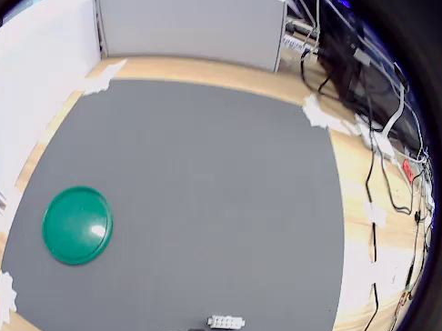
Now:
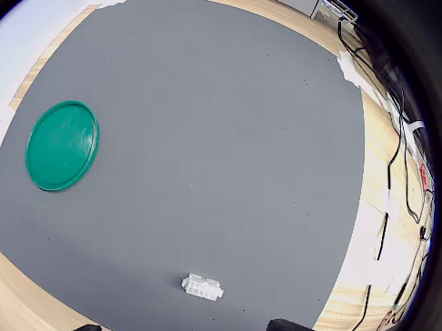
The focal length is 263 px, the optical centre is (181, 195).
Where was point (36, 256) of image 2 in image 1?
[62, 322]
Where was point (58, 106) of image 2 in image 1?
[68, 191]
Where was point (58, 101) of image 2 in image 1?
[67, 186]
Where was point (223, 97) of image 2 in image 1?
[211, 172]
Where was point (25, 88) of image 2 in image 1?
[29, 171]
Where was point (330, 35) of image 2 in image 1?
[294, 84]
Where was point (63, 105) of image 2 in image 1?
[73, 190]
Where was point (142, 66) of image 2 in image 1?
[139, 154]
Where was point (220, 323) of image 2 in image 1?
out of view
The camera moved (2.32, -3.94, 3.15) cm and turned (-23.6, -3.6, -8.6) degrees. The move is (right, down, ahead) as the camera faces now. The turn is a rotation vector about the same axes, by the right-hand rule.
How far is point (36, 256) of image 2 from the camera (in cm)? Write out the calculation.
Same point in image 1: (62, 322)
Lens distortion: too large to triangulate
Estimated depth ≈ 19.9 cm
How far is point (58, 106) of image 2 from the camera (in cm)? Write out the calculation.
Same point in image 1: (68, 191)
Lens distortion: too large to triangulate
Estimated depth ≈ 20.8 cm
